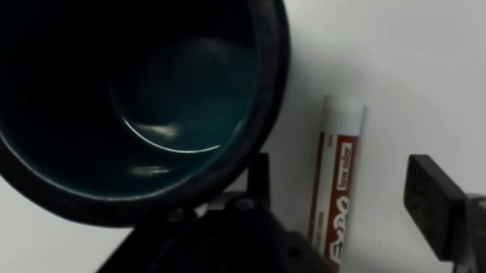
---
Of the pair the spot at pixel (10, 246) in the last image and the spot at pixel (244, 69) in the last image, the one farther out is the spot at pixel (10, 246) in the last image.
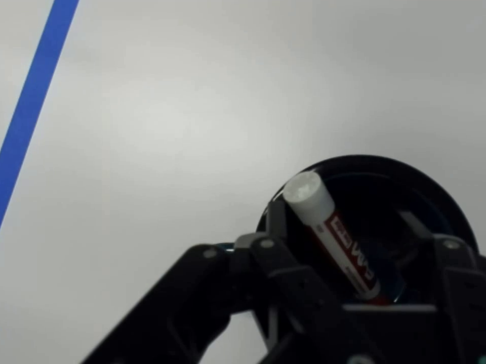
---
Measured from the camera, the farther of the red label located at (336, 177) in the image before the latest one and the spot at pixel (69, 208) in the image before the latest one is the red label located at (336, 177) in the image before the latest one.
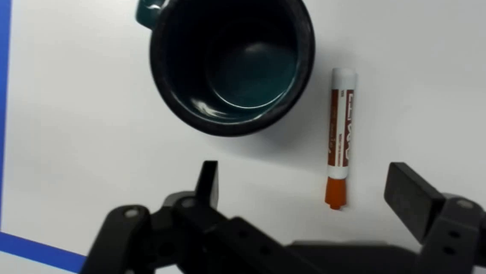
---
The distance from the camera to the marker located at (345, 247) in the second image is 18 centimetres.
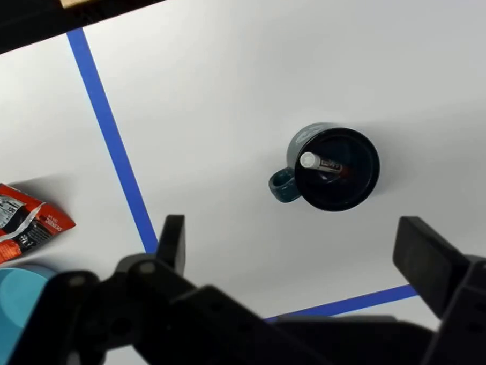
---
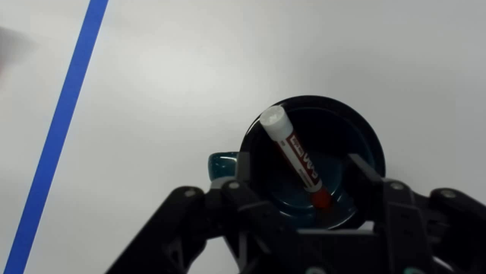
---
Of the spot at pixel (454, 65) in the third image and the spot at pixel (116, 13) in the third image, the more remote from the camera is the spot at pixel (116, 13) in the third image.
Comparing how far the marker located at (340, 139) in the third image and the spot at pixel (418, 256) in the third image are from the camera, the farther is the marker located at (340, 139) in the third image.
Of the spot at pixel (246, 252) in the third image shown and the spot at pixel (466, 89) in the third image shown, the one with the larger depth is the spot at pixel (466, 89) in the third image shown.
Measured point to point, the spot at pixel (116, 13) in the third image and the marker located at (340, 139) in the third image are 23 centimetres apart.
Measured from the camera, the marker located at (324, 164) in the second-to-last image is 48 centimetres away.
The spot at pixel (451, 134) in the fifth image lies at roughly 27 centimetres from the camera.
